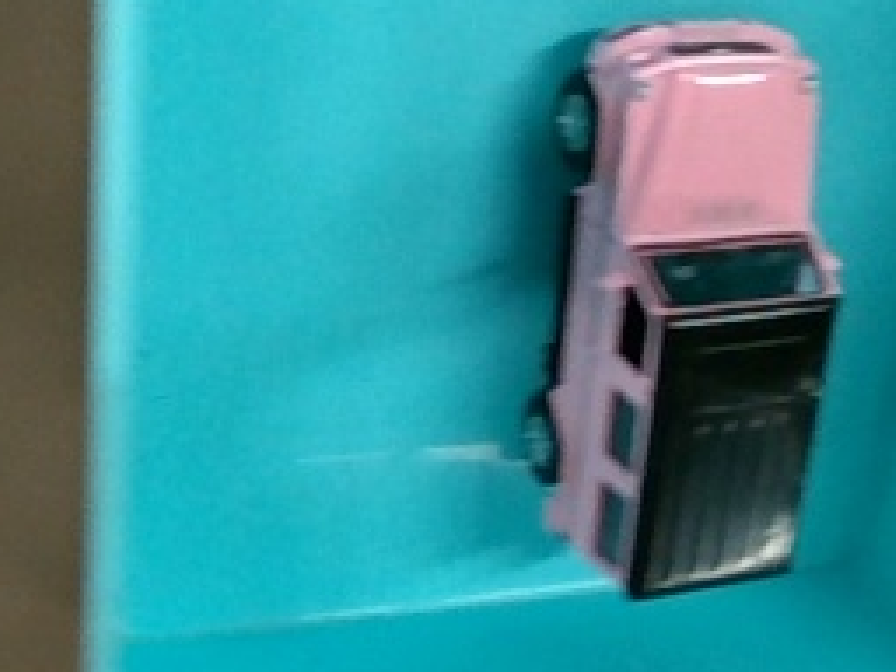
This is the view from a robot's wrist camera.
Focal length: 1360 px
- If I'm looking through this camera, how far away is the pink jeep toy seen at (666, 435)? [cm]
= 28.1
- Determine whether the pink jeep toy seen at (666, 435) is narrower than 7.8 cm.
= Yes.
